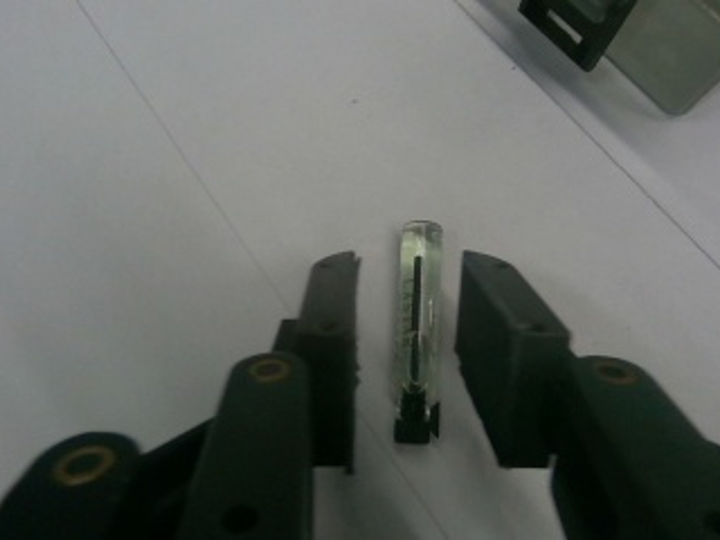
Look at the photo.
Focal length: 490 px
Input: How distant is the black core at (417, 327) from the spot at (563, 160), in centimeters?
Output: Roughly 6 centimeters
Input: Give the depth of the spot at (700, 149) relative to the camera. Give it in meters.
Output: Roughly 0.13 meters
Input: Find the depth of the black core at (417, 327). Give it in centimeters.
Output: Roughly 12 centimeters
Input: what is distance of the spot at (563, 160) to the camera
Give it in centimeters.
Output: Roughly 13 centimeters
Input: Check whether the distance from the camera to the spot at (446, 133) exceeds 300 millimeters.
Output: No
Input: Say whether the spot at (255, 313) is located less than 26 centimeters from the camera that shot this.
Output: Yes
